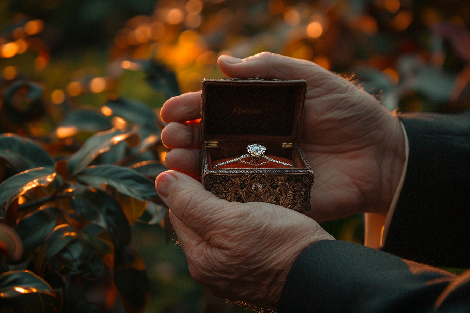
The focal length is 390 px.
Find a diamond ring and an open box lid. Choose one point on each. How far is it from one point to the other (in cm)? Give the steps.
Diamond ring: at (254, 157), depth ≈ 25.6 cm
Open box lid: at (252, 110), depth ≈ 25.8 cm
Gap in the image plane ≈ 3.1 cm
Depth gap = 25.8 − 25.6 = 0.2 cm
Total distance = √(gap in the image plane² + depth gap²) = √(3.1² + 0.2²) = 3.1 cm
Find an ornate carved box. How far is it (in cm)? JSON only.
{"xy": [263, 138], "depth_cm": 26.8}
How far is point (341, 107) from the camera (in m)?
0.263
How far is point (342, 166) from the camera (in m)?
0.274
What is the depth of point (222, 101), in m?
0.252
